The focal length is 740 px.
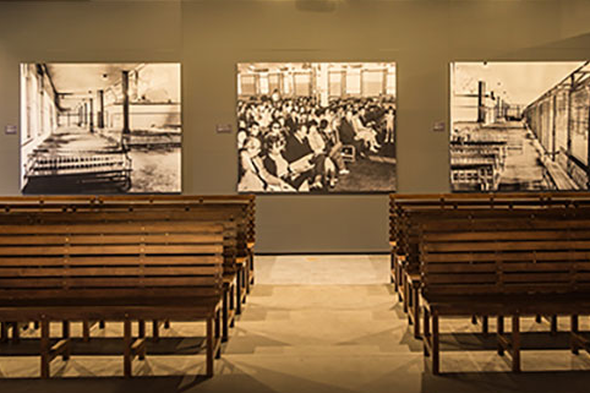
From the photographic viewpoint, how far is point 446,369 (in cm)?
478

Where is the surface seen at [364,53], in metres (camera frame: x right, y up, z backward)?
(0.91, 1.89, -9.56)

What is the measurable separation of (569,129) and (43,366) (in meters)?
7.28

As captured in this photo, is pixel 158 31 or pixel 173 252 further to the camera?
pixel 158 31

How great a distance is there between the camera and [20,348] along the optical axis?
18.0 ft

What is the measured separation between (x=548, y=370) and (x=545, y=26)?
6.01 meters

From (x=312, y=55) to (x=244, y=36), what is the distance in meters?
0.94

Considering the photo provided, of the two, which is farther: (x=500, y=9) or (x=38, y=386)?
(x=500, y=9)

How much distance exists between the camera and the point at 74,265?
198 inches

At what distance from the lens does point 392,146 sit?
31.6ft

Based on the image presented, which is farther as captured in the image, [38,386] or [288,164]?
[288,164]

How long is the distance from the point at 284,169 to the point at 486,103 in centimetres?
279

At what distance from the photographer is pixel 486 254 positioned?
4.92 meters

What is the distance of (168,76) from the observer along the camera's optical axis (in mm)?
9665

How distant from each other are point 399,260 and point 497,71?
393 centimetres

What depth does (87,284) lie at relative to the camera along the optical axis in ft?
16.6

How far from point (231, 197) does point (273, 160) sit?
6.11ft

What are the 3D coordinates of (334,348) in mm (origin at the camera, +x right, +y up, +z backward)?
(286, -1060, -5278)

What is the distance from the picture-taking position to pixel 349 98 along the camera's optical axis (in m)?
9.59

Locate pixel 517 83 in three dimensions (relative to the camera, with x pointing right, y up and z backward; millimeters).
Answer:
(2924, 1483, -9480)

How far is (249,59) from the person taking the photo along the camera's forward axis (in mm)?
9620
